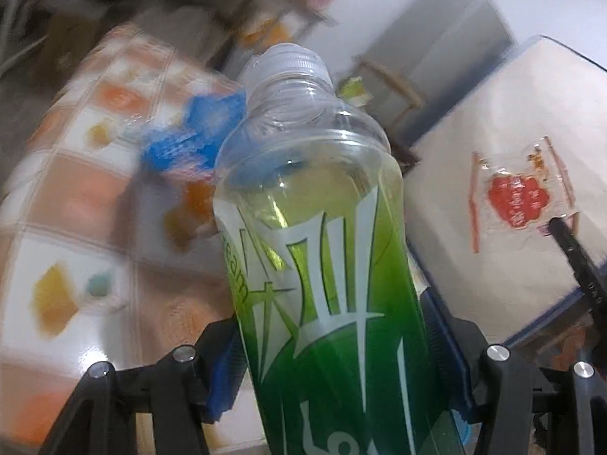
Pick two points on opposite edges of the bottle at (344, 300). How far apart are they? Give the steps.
True size: about 5.5 cm
Edges: (238, 324), (414, 285)
Apparent size = sqrt((414 - 238)^2 + (324 - 285)^2) = 180 px
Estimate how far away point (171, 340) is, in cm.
19.5
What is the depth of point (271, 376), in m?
0.077
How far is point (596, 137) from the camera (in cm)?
135.9
